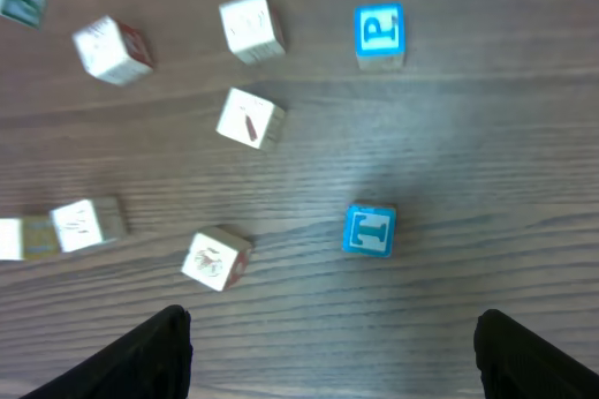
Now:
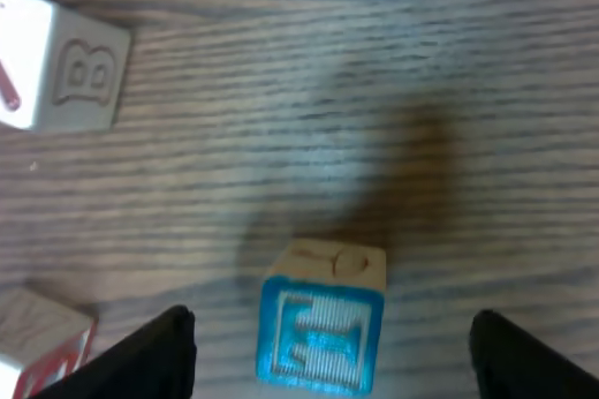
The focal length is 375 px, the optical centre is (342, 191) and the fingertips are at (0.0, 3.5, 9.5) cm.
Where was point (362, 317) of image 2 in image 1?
[385, 222]
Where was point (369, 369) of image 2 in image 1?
[388, 245]
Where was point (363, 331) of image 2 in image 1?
[386, 228]
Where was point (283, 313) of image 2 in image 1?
[355, 220]
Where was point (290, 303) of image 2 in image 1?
[357, 217]
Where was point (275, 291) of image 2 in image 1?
[352, 211]
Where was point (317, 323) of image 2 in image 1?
[367, 225]
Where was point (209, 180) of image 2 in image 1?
[314, 175]
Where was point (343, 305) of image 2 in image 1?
[378, 217]
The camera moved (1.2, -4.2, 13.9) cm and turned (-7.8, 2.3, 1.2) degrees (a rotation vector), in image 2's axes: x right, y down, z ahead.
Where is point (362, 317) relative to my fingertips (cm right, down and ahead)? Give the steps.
Same point in image 1: (385, 222)
Lens distortion: small
With the camera's turn undone = (385, 222) rotated by (7.8, -2.3, -1.2) degrees = (370, 170)
Shift in y = 170 - 317 = -147 px
Pixels from centre = 170 - 191 = -21 px
Depth = (focal length · move down - pixels from centre · move ahead) / shift = (375 · (-4.2) - (-21) · 13.9) / (-147) = (-1575 - (-291.9)) / (-147) = -1283.1 / (-147) = 8.7 cm
Right of the camera = (x - centre x) · depth / focal length = (362 - 342) · 8.7 / 375 = 0.5 cm
Down from the camera = (y - centre y) · depth / focal length = (317 - 191) · 8.7 / 375 = 2.9 cm
Offset = (right, down, depth) - fingertips = (0.5, 2.9, 8.7) - (0.0, 3.5, 9.5) = (0.5, -0.6, -0.8) cm
Would closing now pinch that exact spot? yes
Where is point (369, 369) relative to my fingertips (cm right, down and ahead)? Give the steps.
Same point in image 1: (388, 245)
Lens distortion: small
With the camera's turn undone = (388, 245) rotated by (7.8, -2.3, -1.2) degrees = (373, 193)
Shift in y = 193 - 369 = -176 px
Pixels from centre = 193 - 191 = 2 px
Depth = (focal length · move down - pixels from centre · move ahead) / shift = (375 · (-4.2) - 2 · 13.9) / (-176) = (-1575 - 27.8) / (-176) = -1602.8 / (-176) = 9.1 cm
Right of the camera = (x - centre x) · depth / focal length = (369 - 342) · 9.1 / 375 = 0.7 cm
Down from the camera = (y - centre y) · depth / focal length = (369 - 191) · 9.1 / 375 = 4.3 cm
Offset = (right, down, depth) - fingertips = (0.7, 4.3, 9.1) - (0.0, 3.5, 9.5) = (0.7, 0.8, -0.4) cm
Would closing now pinch that exact spot? yes
